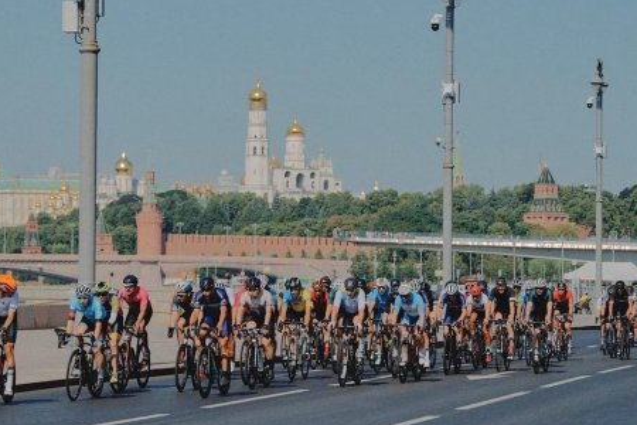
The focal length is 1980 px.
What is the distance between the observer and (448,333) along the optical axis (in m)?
32.5

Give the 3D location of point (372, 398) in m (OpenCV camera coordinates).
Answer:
(0.70, 2.38, 25.33)

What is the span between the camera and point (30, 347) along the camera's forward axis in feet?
124

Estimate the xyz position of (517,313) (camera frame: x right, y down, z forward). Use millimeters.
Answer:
(3545, 1804, 35359)

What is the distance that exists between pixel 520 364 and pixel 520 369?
1985 mm

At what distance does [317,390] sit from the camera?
27339mm

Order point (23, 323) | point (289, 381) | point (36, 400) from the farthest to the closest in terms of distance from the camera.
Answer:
point (23, 323)
point (289, 381)
point (36, 400)

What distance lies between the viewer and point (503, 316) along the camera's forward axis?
1341 inches

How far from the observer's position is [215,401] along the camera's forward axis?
2455cm

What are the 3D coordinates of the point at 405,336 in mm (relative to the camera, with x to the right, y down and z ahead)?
(1337, 1903, 30449)

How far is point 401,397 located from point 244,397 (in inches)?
80.4

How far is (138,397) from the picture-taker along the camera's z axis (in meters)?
25.2

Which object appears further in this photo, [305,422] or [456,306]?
[456,306]

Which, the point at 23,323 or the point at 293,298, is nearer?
the point at 293,298

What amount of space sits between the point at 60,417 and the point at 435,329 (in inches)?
562

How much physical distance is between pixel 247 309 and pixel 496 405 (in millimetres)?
5015

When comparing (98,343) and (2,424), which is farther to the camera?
(98,343)

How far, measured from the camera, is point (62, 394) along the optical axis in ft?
84.3

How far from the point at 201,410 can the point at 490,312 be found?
11.6 m

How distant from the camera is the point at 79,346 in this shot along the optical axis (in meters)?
24.6

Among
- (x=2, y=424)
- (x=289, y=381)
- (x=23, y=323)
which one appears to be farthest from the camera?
(x=23, y=323)

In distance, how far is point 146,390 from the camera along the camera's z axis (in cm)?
2685

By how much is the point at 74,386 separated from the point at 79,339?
597 millimetres
